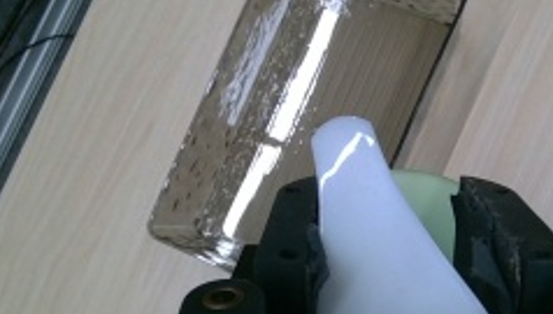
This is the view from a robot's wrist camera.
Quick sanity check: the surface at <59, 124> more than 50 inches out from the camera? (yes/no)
no
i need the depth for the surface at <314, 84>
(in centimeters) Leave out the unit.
45.5
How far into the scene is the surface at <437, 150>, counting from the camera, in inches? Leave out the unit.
16.3
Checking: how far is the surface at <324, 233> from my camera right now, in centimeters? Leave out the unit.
9.7
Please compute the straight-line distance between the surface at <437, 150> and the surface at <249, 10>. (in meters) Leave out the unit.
0.189
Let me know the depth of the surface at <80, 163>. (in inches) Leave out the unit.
20.2
